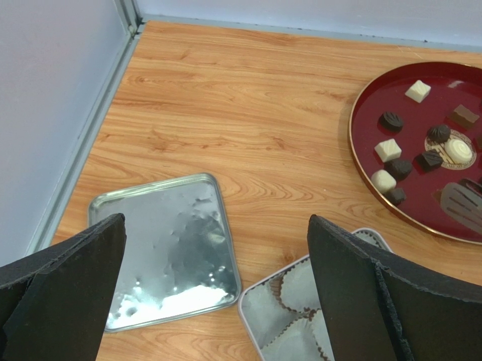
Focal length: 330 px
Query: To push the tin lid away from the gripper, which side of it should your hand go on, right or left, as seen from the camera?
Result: right
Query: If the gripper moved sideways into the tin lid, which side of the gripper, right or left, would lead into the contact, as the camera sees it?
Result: left
